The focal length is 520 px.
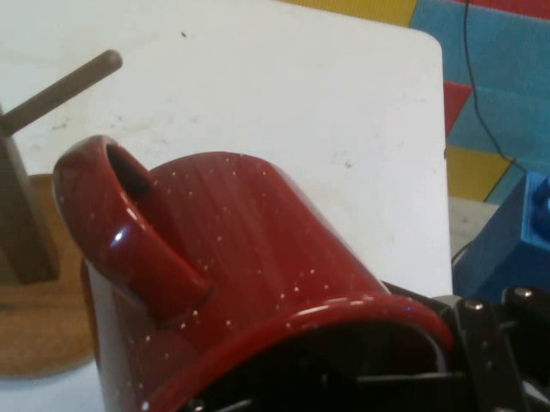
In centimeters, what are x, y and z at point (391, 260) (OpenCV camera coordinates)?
(8.6, 4.1, 38.8)

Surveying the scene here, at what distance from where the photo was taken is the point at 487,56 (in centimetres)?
86.4

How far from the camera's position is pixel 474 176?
1089 mm

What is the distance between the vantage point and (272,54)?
51.7 centimetres

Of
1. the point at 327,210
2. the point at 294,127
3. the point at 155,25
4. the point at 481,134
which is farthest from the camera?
the point at 481,134

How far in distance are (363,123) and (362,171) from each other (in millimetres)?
58

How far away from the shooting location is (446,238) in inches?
16.02

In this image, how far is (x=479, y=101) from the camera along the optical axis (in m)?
0.938

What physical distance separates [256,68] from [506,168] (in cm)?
74.0

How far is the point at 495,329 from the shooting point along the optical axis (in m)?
0.115

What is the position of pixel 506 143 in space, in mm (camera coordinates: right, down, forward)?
(443, -118, 1008)

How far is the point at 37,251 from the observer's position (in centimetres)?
29.7

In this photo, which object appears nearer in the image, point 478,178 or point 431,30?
point 431,30

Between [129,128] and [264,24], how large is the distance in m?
0.199

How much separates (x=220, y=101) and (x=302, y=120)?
0.076 metres

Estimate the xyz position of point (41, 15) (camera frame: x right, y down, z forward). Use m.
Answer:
(-0.227, -0.185, 0.508)

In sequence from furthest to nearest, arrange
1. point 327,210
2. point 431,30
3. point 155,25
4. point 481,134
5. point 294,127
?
point 481,134 → point 431,30 → point 155,25 → point 294,127 → point 327,210

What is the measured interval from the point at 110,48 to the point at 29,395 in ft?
1.050

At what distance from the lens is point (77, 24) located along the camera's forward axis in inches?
19.93

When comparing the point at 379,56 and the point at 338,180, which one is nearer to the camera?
the point at 338,180

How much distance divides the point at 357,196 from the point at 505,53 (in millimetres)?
586

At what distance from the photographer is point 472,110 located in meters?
0.954
